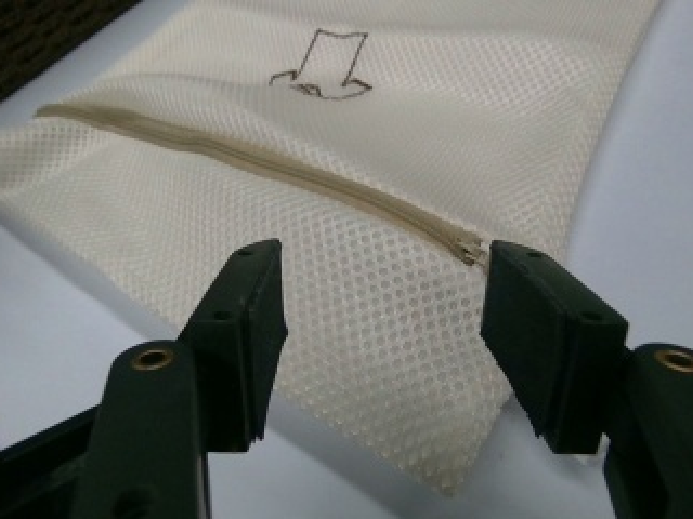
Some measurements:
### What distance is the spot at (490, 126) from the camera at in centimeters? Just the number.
23

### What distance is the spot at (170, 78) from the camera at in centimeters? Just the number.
24

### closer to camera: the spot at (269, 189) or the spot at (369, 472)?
spot at (369, 472)

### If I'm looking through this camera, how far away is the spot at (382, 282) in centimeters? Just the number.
16

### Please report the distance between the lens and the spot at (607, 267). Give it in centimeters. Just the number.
19

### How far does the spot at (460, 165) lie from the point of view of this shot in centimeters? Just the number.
21

